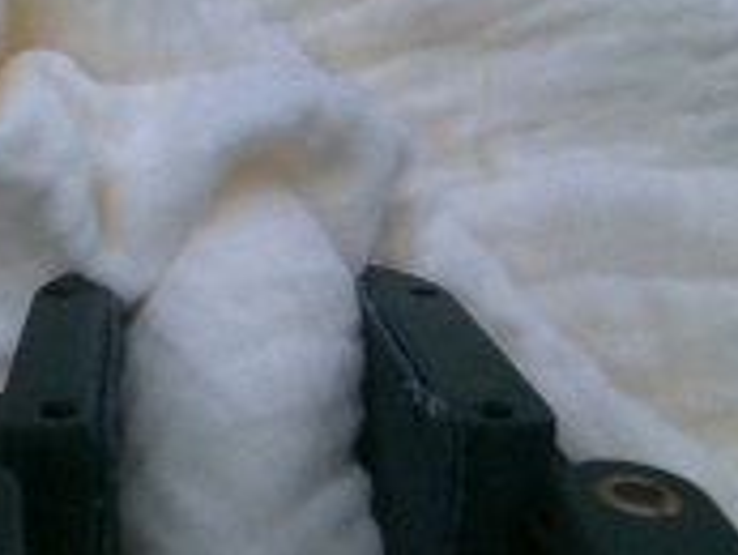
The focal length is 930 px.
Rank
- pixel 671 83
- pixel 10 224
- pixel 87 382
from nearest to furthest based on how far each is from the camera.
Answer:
pixel 87 382 < pixel 10 224 < pixel 671 83

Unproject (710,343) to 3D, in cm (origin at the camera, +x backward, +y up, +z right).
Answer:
(-10.3, -0.7, 3.3)

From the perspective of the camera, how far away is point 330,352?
0.09 m

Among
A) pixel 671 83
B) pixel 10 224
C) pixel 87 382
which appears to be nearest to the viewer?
pixel 87 382

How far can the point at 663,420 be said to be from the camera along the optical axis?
0.10 m

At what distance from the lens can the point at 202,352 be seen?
9.0 cm

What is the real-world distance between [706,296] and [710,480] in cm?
1.9

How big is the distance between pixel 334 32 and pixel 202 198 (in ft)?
0.12

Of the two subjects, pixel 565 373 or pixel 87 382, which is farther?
pixel 565 373

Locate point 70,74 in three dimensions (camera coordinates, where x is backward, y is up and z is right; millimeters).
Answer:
(-104, 24, -35)

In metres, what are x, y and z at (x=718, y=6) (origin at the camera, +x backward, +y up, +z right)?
(-0.118, 0.031, 0.039)

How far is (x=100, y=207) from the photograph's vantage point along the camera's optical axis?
0.10m

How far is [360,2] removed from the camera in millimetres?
123

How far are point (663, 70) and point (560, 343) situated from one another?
3.5 cm

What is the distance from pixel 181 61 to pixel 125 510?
0.06 meters

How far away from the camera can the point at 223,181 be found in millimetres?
99

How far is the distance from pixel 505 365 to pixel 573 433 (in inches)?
0.80

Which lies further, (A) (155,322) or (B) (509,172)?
(B) (509,172)

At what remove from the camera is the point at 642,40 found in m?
0.12

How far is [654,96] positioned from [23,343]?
3.00 inches

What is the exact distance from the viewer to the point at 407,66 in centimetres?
12.1

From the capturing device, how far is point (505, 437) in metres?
0.07
